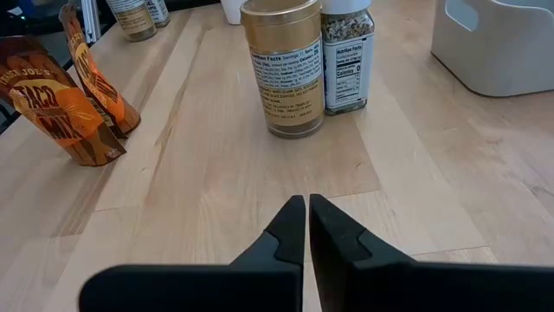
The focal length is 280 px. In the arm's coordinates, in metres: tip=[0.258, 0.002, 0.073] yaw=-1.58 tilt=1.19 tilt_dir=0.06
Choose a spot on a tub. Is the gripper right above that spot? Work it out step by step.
Tub: pixel (498, 56)
Going straight down, the gripper lands at: (320, 289)
Offset right in the image ≈ 0.171 m
Offset up in the image ≈ 0.162 m
Image right, in the arm's axes = (cos(yaw), sin(yaw)) = (cos(-1.58), sin(-1.58)) = (-0.009, -1.000)
Image up, in the arm's axes = (-sin(yaw), cos(yaw)) = (1.000, -0.009)
Move = offset right × image right + offset up × image up = 0.171 × (-0.009, -1.000) + 0.162 × (1.000, -0.009) = (0.160, -0.172) m
Goal = tip + move = (0.258, 0.002) + (0.160, -0.172) = (0.418, -0.170) m
Length of the move = √(0.160² + (-0.172)²) = 0.235 m
Lined up (within 0.02 m)? 0.235 ≥ 0.02, so no
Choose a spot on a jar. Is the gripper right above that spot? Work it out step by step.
Jar: pixel (348, 57)
Going straight down, the gripper lands at: (320, 289)
Offset right in the image ≈ 0.047 m
Offset up in the image ≈ 0.160 m
Image right, in the arm's axes = (cos(yaw), sin(yaw)) = (cos(-1.58), sin(-1.58)) = (-0.009, -1.000)
Image up, in the arm's axes = (-sin(yaw), cos(yaw)) = (1.000, -0.009)
Move = offset right × image right + offset up × image up = 0.047 × (-0.009, -1.000) + 0.160 × (1.000, -0.009) = (0.160, -0.048) m
Goal = tip + move = (0.258, 0.002) + (0.160, -0.048) = (0.418, -0.046) m
Length of the move = √(0.160² + (-0.048)²) = 0.167 m
Lined up (within 0.02 m)? 0.167 ≥ 0.02, so no
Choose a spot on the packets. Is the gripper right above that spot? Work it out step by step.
Packets: pixel (74, 95)
Going straight down, the gripper lands at: (320, 289)
Offset right in the image ≈ -0.183 m
Offset up in the image ≈ 0.138 m
Image right, in the arm's axes = (cos(yaw), sin(yaw)) = (cos(-1.58), sin(-1.58)) = (-0.009, -1.000)
Image up, in the arm's axes = (-sin(yaw), cos(yaw)) = (1.000, -0.009)
Move = offset right × image right + offset up × image up = -0.183 × (-0.009, -1.000) + 0.138 × (1.000, -0.009) = (0.140, 0.182) m
Goal = tip + move = (0.258, 0.002) + (0.140, 0.182) = (0.398, 0.184) m
Length of the move = √(0.140² + 0.182²) = 0.230 m
Lined up (within 0.02 m)? 0.230 ≥ 0.02, so no
